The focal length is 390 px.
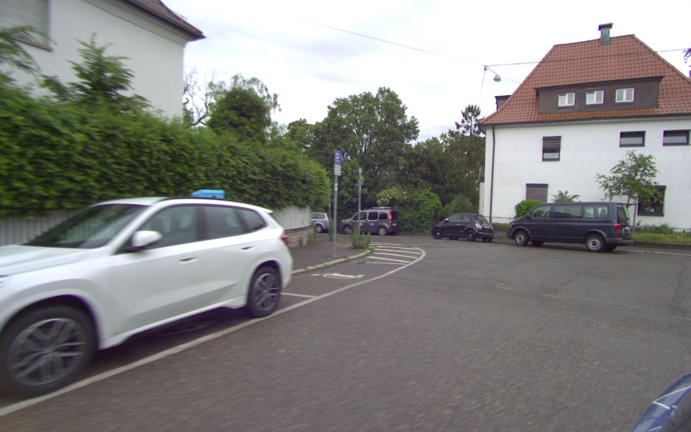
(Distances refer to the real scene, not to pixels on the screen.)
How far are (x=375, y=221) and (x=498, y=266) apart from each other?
1637 centimetres

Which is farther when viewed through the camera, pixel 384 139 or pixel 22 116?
pixel 384 139

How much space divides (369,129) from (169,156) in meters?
25.9

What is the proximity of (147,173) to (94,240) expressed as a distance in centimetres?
516

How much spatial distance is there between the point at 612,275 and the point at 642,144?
16888mm

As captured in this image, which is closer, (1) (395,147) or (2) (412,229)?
(2) (412,229)

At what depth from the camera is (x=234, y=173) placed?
1058 cm

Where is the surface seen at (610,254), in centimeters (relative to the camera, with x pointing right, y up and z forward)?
(953, -131, 1402)

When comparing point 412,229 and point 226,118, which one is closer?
point 226,118

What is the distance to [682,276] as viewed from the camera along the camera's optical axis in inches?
359

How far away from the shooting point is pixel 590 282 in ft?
26.4

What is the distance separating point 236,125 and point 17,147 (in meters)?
6.75

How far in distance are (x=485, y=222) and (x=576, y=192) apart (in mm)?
6950

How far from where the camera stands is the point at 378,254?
43.1 ft

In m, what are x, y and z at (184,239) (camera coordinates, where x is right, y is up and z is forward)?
(-2.00, -0.28, 4.92)

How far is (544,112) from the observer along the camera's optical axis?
2357 centimetres

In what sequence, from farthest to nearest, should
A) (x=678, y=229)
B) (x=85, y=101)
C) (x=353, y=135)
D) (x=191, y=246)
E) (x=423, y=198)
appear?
1. (x=353, y=135)
2. (x=423, y=198)
3. (x=678, y=229)
4. (x=85, y=101)
5. (x=191, y=246)

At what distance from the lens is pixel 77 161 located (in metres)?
7.21

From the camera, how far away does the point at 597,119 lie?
2223cm

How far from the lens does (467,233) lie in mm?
20601

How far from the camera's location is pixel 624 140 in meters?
21.9

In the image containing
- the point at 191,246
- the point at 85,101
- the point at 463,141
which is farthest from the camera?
the point at 463,141

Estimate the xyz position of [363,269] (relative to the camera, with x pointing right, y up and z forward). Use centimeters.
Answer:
(47, -132, 1016)
